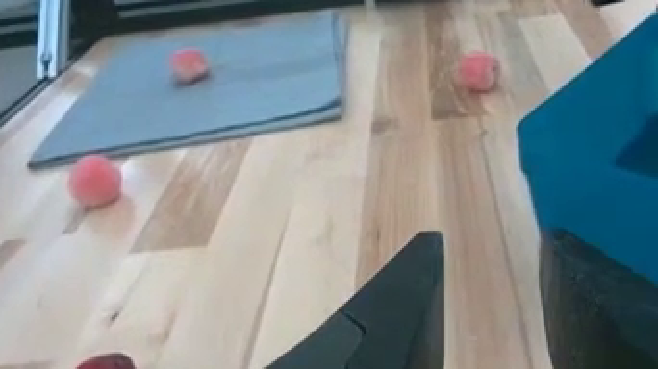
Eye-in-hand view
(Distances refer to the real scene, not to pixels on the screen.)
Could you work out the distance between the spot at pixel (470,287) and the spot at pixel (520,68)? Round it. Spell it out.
Twenty-five centimetres
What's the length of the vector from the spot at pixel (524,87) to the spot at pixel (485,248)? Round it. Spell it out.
Eighteen centimetres
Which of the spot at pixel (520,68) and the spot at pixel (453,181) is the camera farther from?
The spot at pixel (520,68)
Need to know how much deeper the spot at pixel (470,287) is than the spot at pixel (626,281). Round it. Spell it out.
Twenty-two centimetres
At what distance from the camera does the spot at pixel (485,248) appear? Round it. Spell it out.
Thirty-two centimetres
